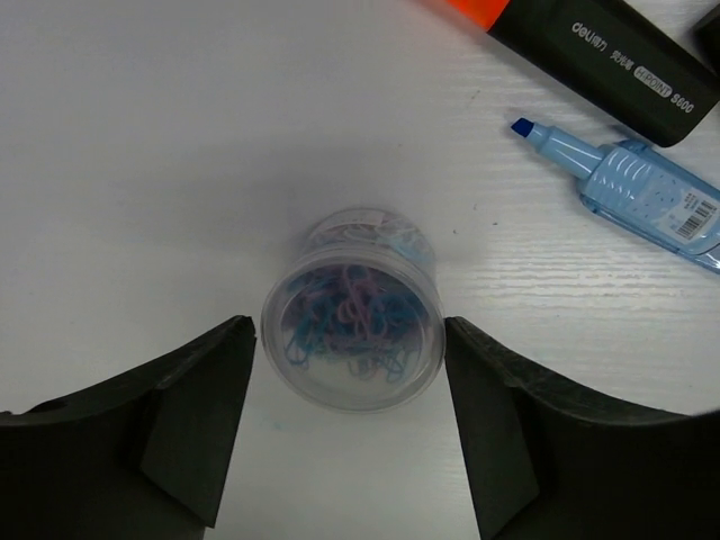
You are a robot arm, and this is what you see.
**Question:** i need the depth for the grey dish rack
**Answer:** Grey dish rack not found

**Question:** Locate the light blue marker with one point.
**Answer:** [640, 191]

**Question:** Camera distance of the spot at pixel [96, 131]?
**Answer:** 17.5 centimeters

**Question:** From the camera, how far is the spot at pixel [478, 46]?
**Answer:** 14.7 centimeters

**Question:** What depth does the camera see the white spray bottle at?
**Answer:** No white spray bottle in this image

